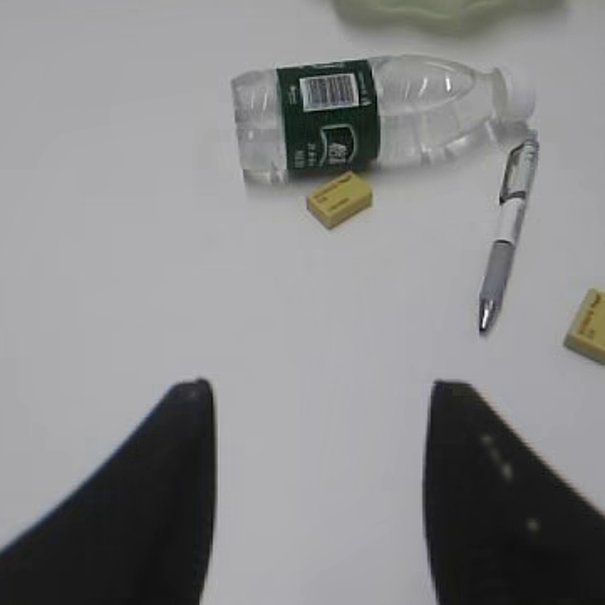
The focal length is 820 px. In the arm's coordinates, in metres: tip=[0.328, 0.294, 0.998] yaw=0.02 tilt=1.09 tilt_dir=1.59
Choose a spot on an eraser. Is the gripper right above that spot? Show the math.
Eraser: at (346, 195)
Going straight down, the gripper lands: below the picture
Error right in the picture ≈ 0.022 m
Error up in the picture ≈ 0.263 m
Picture right, in the arm's axes = (cos(yaw), sin(yaw)) = (cos(0.02), sin(0.02)) = (1.000, 0.020)
Picture up, in the arm's axes = (-sin(yaw), cos(yaw)) = (-0.020, 1.000)
Move = error right × picture right + error up × picture up = 0.022 × (1.000, 0.020) + 0.263 × (-0.020, 1.000) = (0.017, 0.263) m
Goal = tip + move = (0.328, 0.294) + (0.017, 0.263) = (0.345, 0.557) m
Length of the move = √(0.017² + 0.263²) = 0.264 m
Lined up (within 0.02 m)? 0.264 ≥ 0.02, so no
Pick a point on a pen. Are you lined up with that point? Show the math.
Pen: at (522, 165)
Going straight down, the gripper lands: below the picture
Error right in the picture ≈ 0.123 m
Error up in the picture ≈ 0.284 m
Picture right, in the arm's axes = (cos(yaw), sin(yaw)) = (cos(0.02), sin(0.02)) = (1.000, 0.020)
Picture up, in the arm's axes = (-sin(yaw), cos(yaw)) = (-0.020, 1.000)
Move = error right × picture right + error up × picture up = 0.123 × (1.000, 0.020) + 0.284 × (-0.020, 1.000) = (0.117, 0.286) m
Goal = tip + move = (0.328, 0.294) + (0.117, 0.286) = (0.445, 0.580) m
Length of the move = √(0.117² + 0.286²) = 0.309 m
Lined up (within 0.02 m)? 0.309 ≥ 0.02, so no
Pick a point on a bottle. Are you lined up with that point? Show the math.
Bottle: at (379, 111)
Going straight down, the gripper lands: below the picture
Error right in the picture ≈ 0.040 m
Error up in the picture ≈ 0.294 m
Picture right, in the arm's axes = (cos(yaw), sin(yaw)) = (cos(0.02), sin(0.02)) = (1.000, 0.020)
Picture up, in the arm's axes = (-sin(yaw), cos(yaw)) = (-0.020, 1.000)
Move = error right × picture right + error up × picture up = 0.040 × (1.000, 0.020) + 0.294 × (-0.020, 1.000) = (0.034, 0.295) m
Goal = tip + move = (0.328, 0.294) + (0.034, 0.295) = (0.362, 0.589) m
Length of the move = √(0.034² + 0.295²) = 0.297 m
Lined up (within 0.02 m)? 0.297 ≥ 0.02, so no
